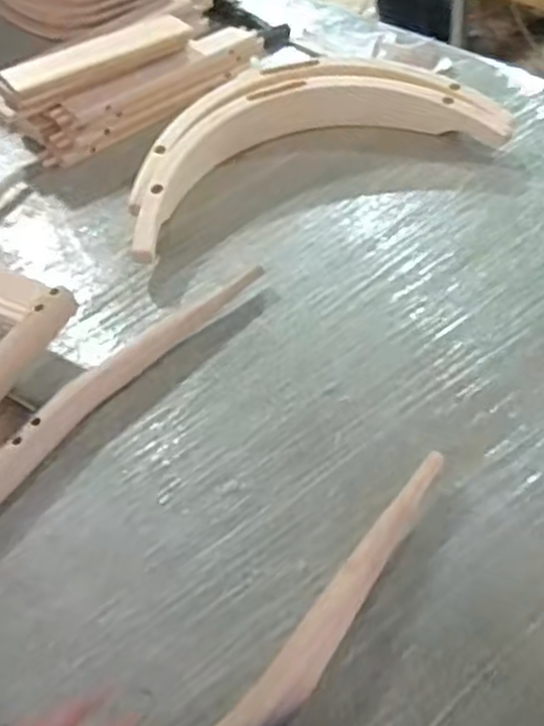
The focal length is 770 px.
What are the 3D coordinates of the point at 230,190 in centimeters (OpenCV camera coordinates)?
(-5.6, -24.0, 103.7)

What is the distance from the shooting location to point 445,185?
39.77 inches

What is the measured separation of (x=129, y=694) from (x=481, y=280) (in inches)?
21.94

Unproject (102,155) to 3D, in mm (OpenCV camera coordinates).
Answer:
(-249, -310, 1126)

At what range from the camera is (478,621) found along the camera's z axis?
622mm

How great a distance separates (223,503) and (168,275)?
1.103 feet

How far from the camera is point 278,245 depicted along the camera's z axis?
0.954m

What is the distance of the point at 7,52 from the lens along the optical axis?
4.656 ft

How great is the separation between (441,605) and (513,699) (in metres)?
0.084

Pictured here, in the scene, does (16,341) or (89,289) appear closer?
(16,341)

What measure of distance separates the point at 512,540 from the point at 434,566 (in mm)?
71

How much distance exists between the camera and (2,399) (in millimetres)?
785

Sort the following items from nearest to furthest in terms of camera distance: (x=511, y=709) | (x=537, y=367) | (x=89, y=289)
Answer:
(x=511, y=709), (x=537, y=367), (x=89, y=289)

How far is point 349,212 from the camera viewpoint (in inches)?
38.72

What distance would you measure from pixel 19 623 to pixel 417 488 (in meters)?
0.343

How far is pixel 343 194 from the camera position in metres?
1.033

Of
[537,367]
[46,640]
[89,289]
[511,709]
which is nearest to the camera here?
[511,709]

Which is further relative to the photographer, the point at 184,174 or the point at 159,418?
the point at 184,174

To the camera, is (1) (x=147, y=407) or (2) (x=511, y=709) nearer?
(2) (x=511, y=709)

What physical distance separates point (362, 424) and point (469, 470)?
113 mm

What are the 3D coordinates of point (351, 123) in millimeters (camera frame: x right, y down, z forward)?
(114, -345, 1069)

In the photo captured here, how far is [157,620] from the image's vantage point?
2.142 feet

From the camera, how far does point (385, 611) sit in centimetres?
63.7
